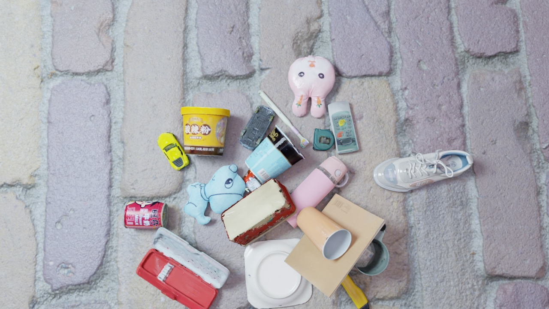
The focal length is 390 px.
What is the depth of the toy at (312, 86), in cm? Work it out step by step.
Edges: (312, 56), (312, 116)
Real span parallel to the image plane ≈ 15.6 cm
Apparent span = 116 - 56 = 60 px
Depth = focal length · real span / apparent span = 390 · 15.6 / 60 = 101.4 cm
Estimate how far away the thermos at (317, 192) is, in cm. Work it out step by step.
Edges: (286, 220), (347, 167)
Real span parallel to the image plane ≈ 19.8 cm
Apparent span = √((347 - 286)² + (220 - 167)²) = 81 px
Depth = focal length · real span / apparent span = 390 · 19.8 / 81 = 95.3 cm
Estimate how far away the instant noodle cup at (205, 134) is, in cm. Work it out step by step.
Edges: (180, 113), (229, 113)
Real span parallel to the image plane ≈ 12.0 cm
Apparent span = 229 - 180 = 49 px
Depth = focal length · real span / apparent span = 390 · 12.0 / 49 = 95.5 cm
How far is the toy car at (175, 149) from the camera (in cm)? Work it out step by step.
Edges: (162, 133), (183, 168)
Real span parallel to the image plane ≈ 10.3 cm
Apparent span = √((183 - 162)² + (168 - 133)²) = 41 px
Depth = focal length · real span / apparent span = 390 · 10.3 / 41 = 98.0 cm
